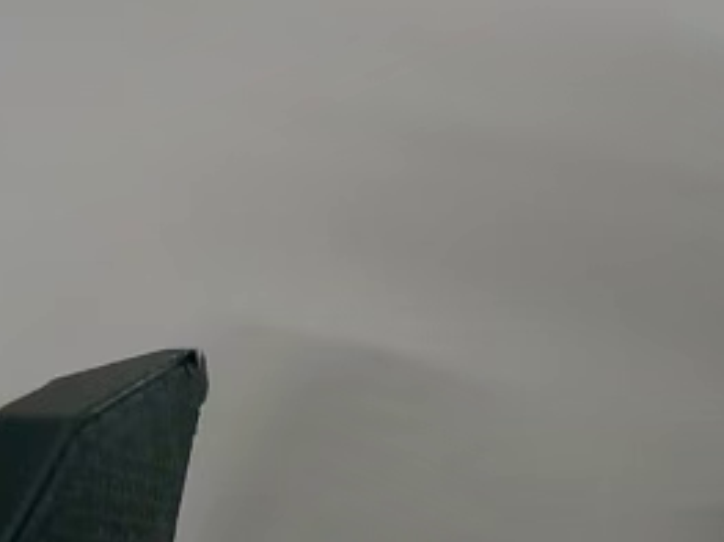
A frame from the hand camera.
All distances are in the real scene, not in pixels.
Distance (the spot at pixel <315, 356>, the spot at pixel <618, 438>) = 1.3 inches.
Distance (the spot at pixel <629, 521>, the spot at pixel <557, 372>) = 0.8 inches.
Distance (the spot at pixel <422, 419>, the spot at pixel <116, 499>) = 1.6 inches.
